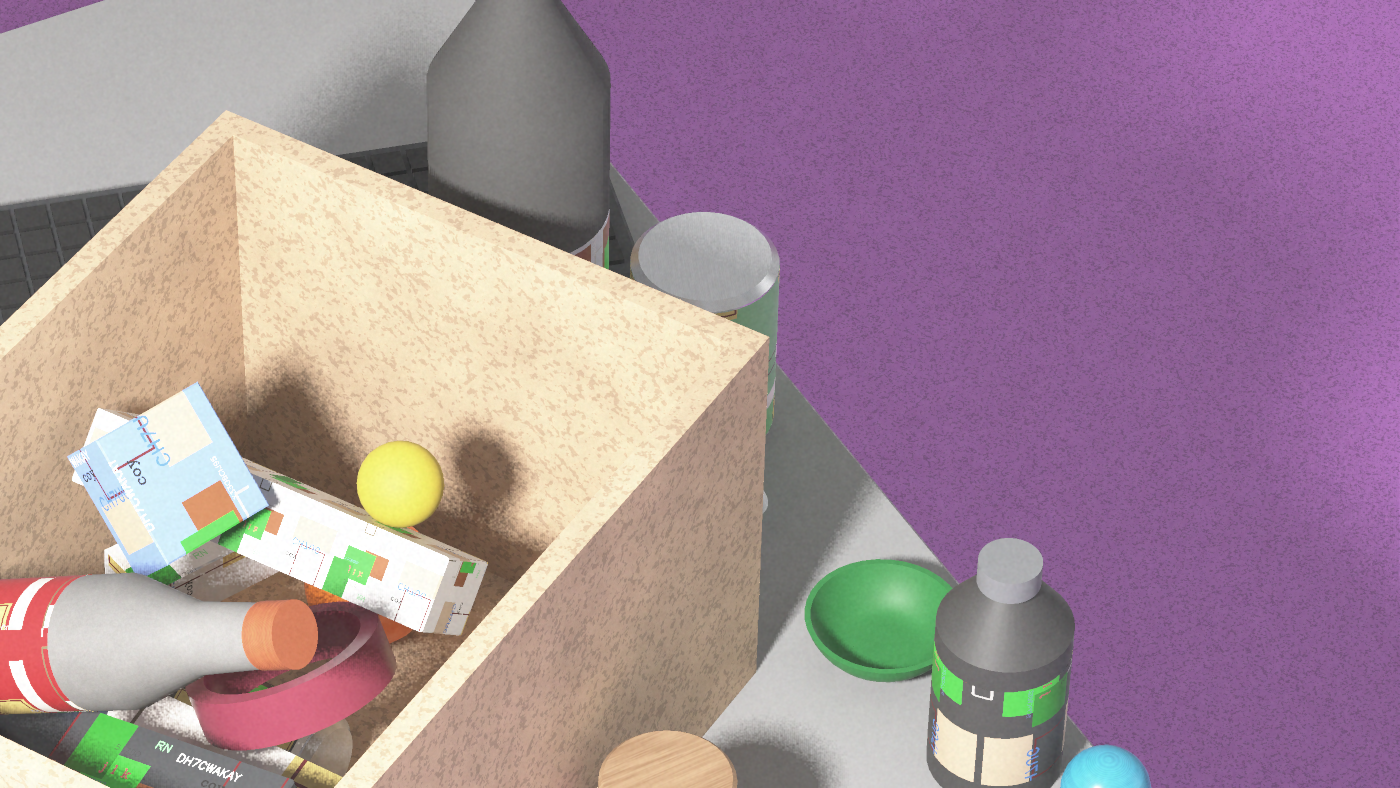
I'd like to know the distance between the surface at <426, 623> and the ball seen at <400, 484>. Tell me briefly. Answer: I'd say 0.2 feet.
depth of the ball seen at <400, 484>
Tell me briefly. Answer: I'd estimate 8.1 feet.
Tell me the distance between the surface at <380, 519> and the bowl seen at <876, 618>. Tell me briefly. Answer: Roughly 1.0 feet.
